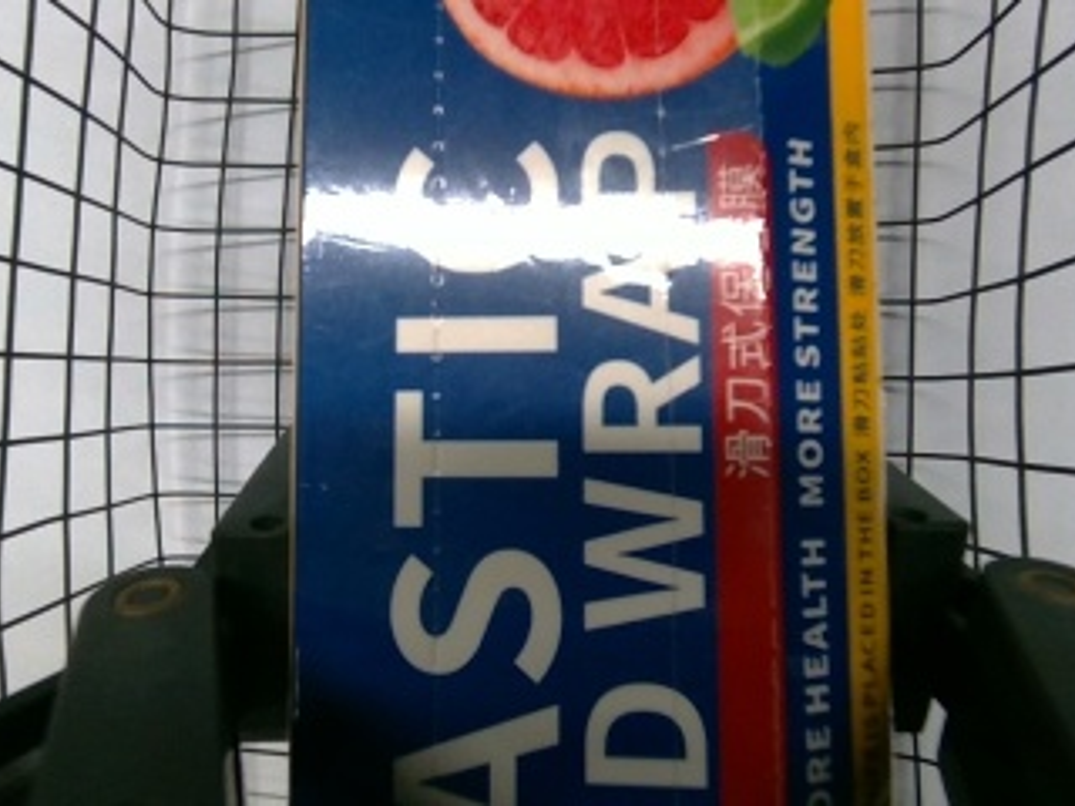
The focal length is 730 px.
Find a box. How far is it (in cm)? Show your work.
Pixel: (592, 586)
Endpoints: (300, 401), (878, 401)
Span in the image = 878 - 300 = 578 px
Real span ≈ 4.5 cm
Depth = focal length × real span / span in the image = 730 × 4.5 / 578 = 5.7 cm
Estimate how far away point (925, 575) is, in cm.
6.6
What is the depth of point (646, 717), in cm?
5.4
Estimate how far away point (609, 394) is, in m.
0.056
